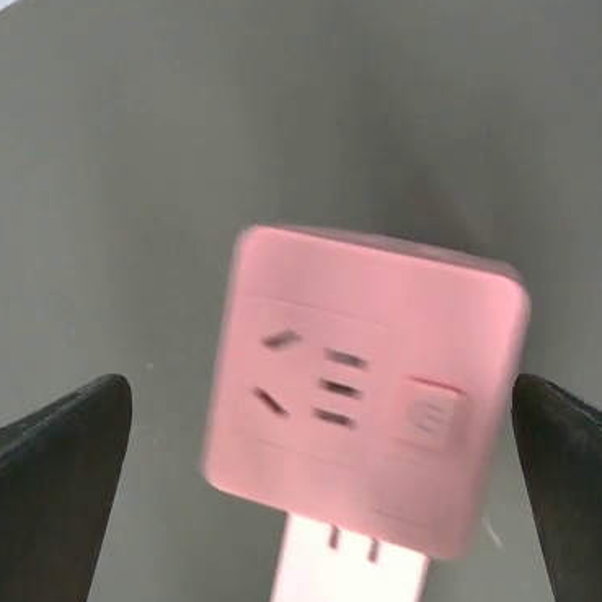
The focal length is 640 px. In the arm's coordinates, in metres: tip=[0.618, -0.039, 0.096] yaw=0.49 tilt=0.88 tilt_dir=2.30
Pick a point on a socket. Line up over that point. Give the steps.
Socket: at (345, 596)
Spot straight below the gripper: (320, 387)
Error right in the image ≈ -0.005 m (measured in the arm's xy plane; from this camera angle, the point appears right of the landing spot)
Error up in the image ≈ -0.073 m
Image right, in the arm's axes = (cos(yaw), sin(yaw)) = (cos(0.49), sin(0.49)) = (0.882, 0.471)
Image up, in the arm's axes = (-sin(yaw), cos(yaw)) = (-0.471, 0.882)
Move = error right · image right + error up · image up = -0.005 · (0.882, 0.471) + (-0.073) · (-0.471, 0.882) = (0.030, -0.067) m
New position = tip + move = (0.618, -0.039) + (0.030, -0.067) = (0.648, -0.106) m
Length of the move = √(0.030² + (-0.067)²) = 0.073 m
Lined up already (within 0.02 m)? 0.073 ≥ 0.02, so no
